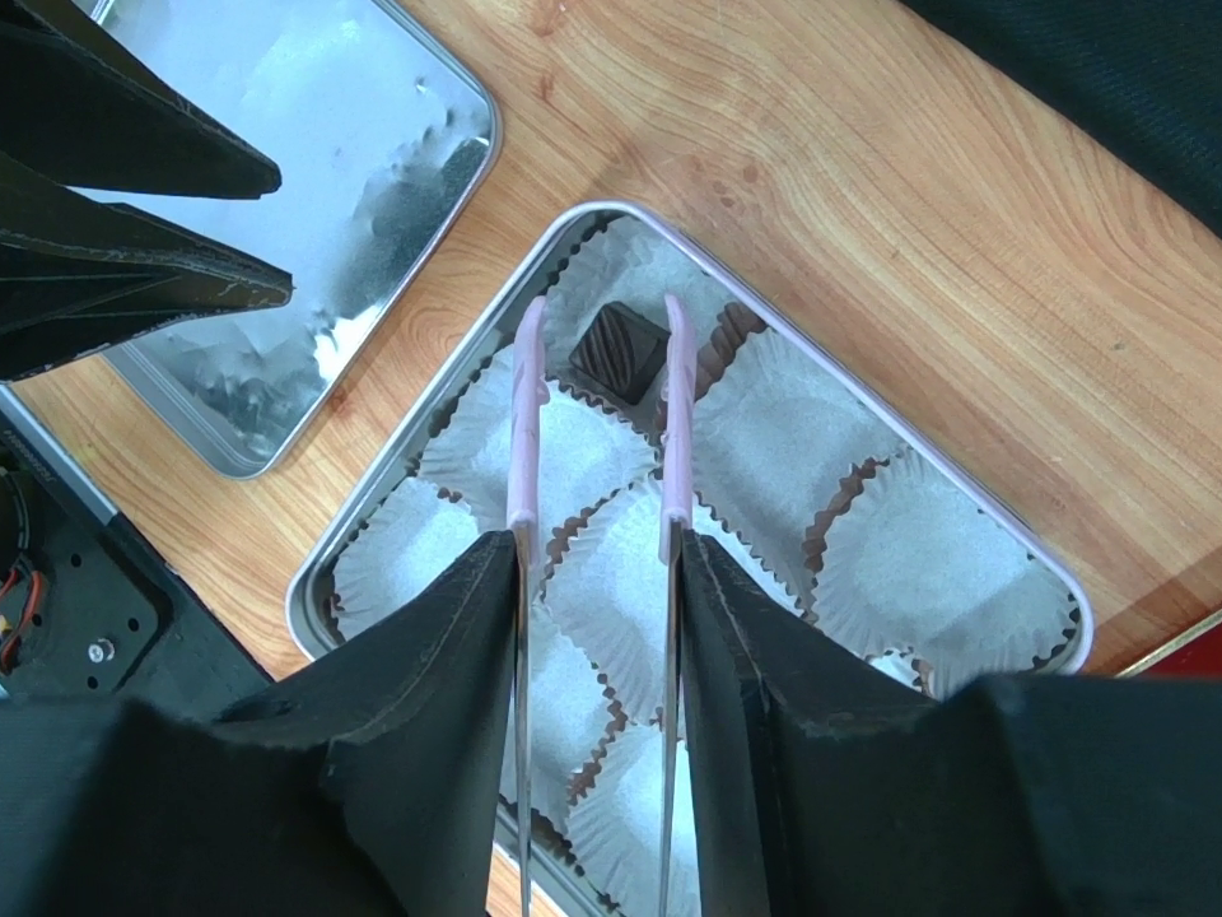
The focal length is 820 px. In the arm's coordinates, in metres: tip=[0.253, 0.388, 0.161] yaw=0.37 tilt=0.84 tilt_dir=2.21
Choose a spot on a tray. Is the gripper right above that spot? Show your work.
Tray: at (318, 74)
Where the gripper would land: (700, 479)
Gap right in the picture ≈ -0.147 m
Gap up in the picture ≈ 0.147 m
Picture right, in the arm's axes = (cos(yaw), sin(yaw)) = (cos(0.37), sin(0.37)) = (0.932, 0.362)
Picture up, in the arm's axes = (-sin(yaw), cos(yaw)) = (-0.362, 0.932)
Move = gap right * picture right + gap up * picture up = -0.147 * (0.932, 0.362) + 0.147 * (-0.362, 0.932) = (-0.190, 0.084) m
Target = tip + move = (0.253, 0.388) + (-0.190, 0.084) = (0.063, 0.472) m
Distance to move = sqrt((-0.190)^2 + 0.084^2) = 0.208 m
Lined up (within 0.02 m)? 0.208 >= 0.02, so no
